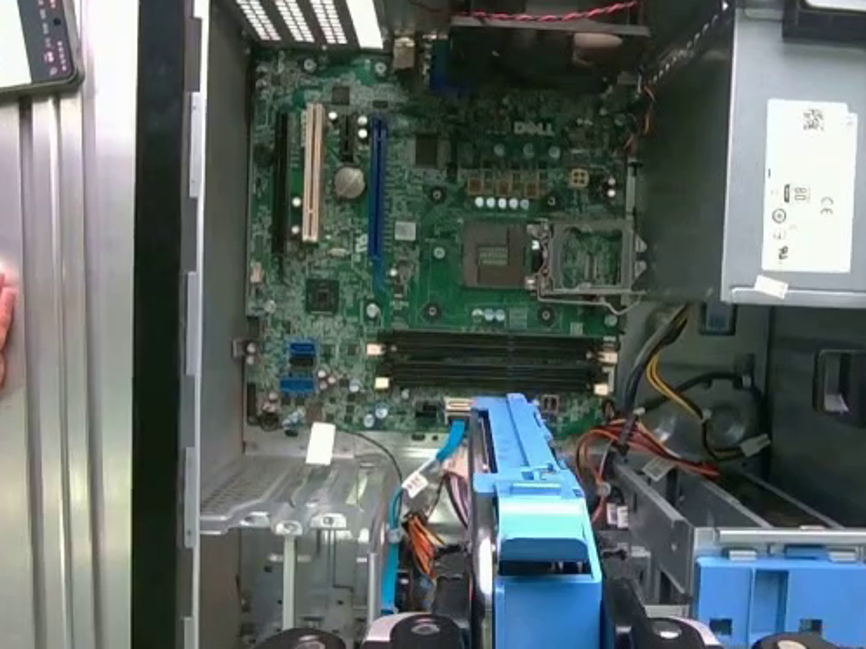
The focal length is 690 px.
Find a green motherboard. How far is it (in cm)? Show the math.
Location: (437, 244)
Endpoints: (434, 428), (444, 87)
Apparent size = sqrt((444 - 434)**2 + (428 - 87)**2) = 341 px
True size ~ 22.1 cm
Distance = focal length * true size / apparent size = 690 * 22.1 / 341 = 44.7 cm
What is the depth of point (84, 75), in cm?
44.2
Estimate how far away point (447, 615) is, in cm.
12.9
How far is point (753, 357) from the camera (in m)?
0.474
